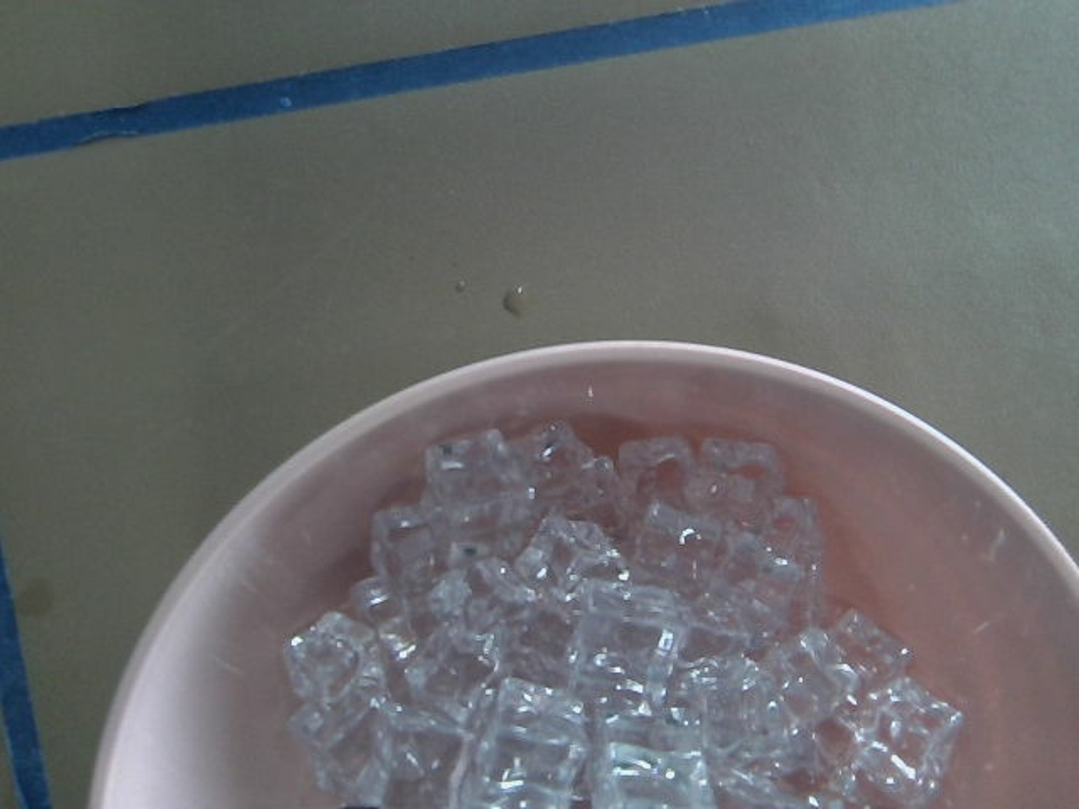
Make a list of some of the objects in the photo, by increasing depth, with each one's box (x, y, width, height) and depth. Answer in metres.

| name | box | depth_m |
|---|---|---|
| pink bowl | [91, 342, 988, 467] | 0.183 |
| clear ice cube | [506, 608, 69, 80] | 0.197 |
| clear ice cube | [570, 581, 118, 134] | 0.197 |
| clear ice cube | [376, 705, 93, 104] | 0.198 |
| clear ice cube | [371, 506, 74, 91] | 0.199 |
| clear ice cube | [514, 516, 113, 87] | 0.199 |
| clear ice cube | [836, 676, 127, 133] | 0.199 |
| clear ice cube | [632, 502, 93, 95] | 0.199 |
| clear ice cube | [684, 438, 100, 88] | 0.200 |
| clear ice cube | [288, 691, 98, 115] | 0.201 |
| clear ice cube | [617, 437, 79, 75] | 0.202 |
| clear ice cube | [283, 612, 101, 91] | 0.202 |
| clear ice cube | [764, 629, 94, 97] | 0.202 |
| clear ice cube | [351, 576, 65, 86] | 0.203 |
| clear ice cube | [829, 610, 83, 81] | 0.204 |
| blue tape | [0, 0, 954, 160] | 0.236 |
| blue tape | [0, 538, 51, 271] | 0.245 |

